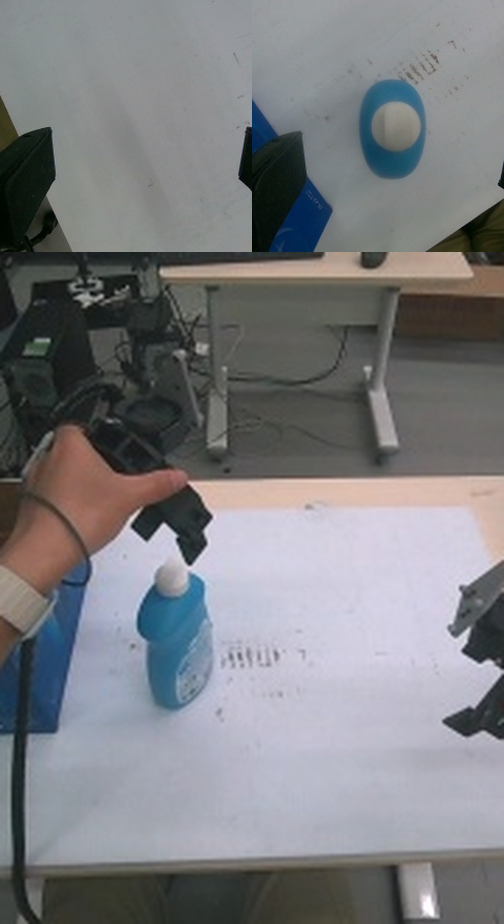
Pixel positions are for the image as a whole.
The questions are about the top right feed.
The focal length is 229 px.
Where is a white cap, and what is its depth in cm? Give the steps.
Pixel: (396, 126)
Endpoints: (395, 101), (395, 150)
Size in the image = 150 - 101 = 49 px
Actual size ≈ 3.2 cm
Distance = focal length · actual size / size in the image = 229 · 3.2 / 49 = 15.0 cm
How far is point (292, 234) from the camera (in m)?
0.234
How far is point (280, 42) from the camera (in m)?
0.326
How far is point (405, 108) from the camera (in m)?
0.147
